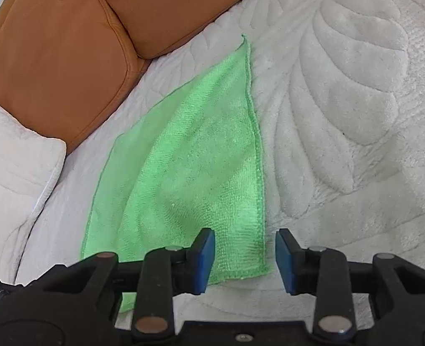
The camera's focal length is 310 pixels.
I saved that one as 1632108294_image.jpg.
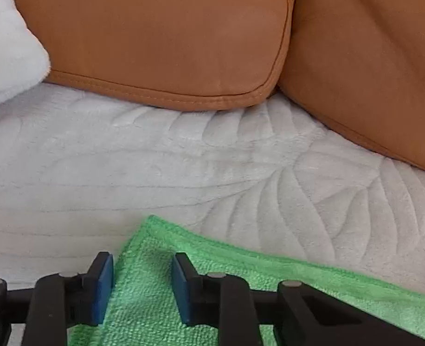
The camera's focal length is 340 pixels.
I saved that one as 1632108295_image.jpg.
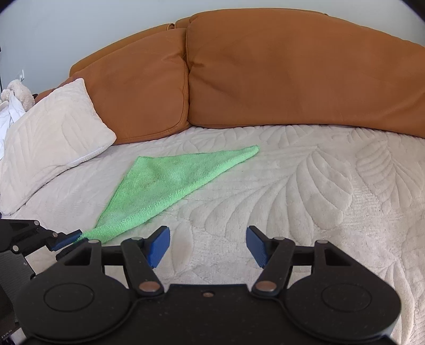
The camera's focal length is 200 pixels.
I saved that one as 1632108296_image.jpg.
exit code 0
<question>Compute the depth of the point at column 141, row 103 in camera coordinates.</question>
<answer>48.6 centimeters.</answer>
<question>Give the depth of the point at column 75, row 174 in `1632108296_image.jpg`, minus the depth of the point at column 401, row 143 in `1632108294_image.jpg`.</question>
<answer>26.3 centimeters.</answer>
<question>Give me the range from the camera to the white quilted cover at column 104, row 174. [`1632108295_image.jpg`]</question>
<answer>21.4 centimeters.</answer>
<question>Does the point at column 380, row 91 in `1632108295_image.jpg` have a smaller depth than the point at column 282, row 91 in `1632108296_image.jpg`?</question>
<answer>Yes.</answer>
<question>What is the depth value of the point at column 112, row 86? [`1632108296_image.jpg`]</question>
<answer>53.1 centimeters.</answer>
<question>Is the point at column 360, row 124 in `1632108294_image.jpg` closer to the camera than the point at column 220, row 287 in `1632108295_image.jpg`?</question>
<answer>No.</answer>
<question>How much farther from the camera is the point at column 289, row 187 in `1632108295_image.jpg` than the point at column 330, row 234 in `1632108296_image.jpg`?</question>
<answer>6.2 centimeters.</answer>
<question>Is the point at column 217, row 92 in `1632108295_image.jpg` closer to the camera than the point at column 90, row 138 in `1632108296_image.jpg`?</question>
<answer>Yes.</answer>
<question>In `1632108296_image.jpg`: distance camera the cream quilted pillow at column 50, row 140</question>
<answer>37.9 centimeters.</answer>
